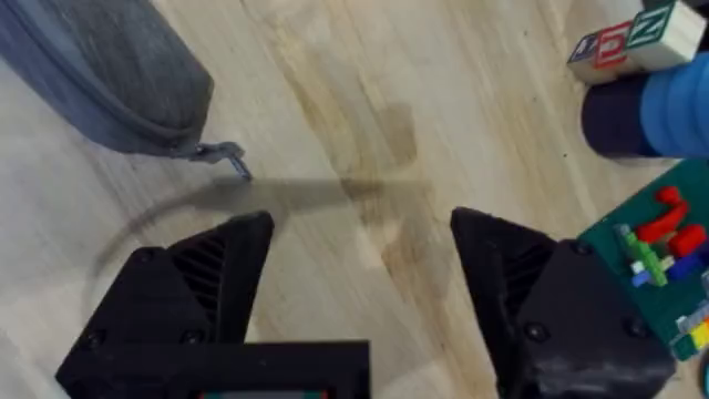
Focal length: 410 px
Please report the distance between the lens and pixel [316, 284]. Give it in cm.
around 30.0 cm

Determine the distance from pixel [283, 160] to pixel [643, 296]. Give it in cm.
around 35.7 cm

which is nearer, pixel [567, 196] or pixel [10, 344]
pixel [10, 344]

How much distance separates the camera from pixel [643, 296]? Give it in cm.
around 38.3 cm

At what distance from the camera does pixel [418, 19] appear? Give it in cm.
around 30.5 cm

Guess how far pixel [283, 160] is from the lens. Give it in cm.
around 28.7 cm

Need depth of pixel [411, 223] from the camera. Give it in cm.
around 31.6 cm

